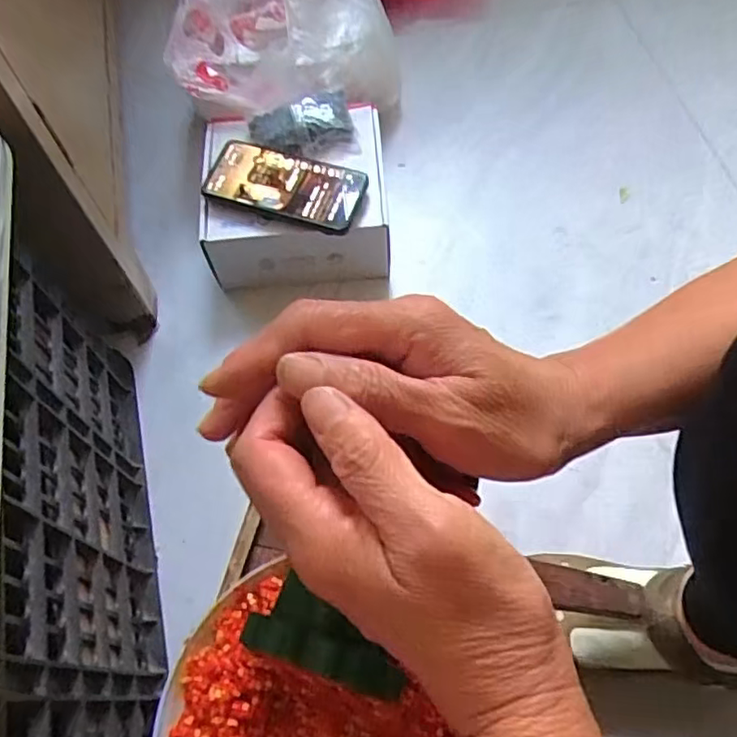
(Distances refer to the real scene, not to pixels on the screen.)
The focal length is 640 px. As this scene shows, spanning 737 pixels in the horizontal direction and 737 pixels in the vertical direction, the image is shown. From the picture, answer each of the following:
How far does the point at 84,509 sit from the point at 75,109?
74.3cm

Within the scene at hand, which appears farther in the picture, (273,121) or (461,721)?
(273,121)

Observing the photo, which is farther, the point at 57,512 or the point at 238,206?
the point at 238,206

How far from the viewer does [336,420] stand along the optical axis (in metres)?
0.214

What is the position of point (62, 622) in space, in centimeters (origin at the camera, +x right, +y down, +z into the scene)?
(-20.1, 16.8, 42.0)

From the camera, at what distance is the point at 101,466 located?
0.568m

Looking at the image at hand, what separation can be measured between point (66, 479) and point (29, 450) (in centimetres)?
6.0

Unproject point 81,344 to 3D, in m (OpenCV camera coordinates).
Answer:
(-0.262, -0.022, 0.583)

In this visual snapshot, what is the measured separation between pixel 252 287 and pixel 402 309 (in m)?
0.535

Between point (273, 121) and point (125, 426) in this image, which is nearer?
point (125, 426)

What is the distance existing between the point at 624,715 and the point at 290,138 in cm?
65.4

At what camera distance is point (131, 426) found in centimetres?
65.8

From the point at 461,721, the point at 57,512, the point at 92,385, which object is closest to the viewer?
the point at 461,721

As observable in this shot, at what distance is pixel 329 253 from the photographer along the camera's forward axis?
0.705 m

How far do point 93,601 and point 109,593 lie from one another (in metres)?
0.039

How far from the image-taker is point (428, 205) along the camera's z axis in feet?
2.701

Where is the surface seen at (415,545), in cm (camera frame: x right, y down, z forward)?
(1.4, 5.1, 18.6)

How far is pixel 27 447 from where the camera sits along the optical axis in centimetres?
43.0

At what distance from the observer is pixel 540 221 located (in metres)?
0.787

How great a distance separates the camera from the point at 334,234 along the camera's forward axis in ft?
2.186

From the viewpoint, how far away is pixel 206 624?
14.51 inches

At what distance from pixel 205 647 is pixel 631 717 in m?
0.393

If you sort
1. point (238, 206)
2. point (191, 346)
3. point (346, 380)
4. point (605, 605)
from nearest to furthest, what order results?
point (346, 380), point (605, 605), point (238, 206), point (191, 346)
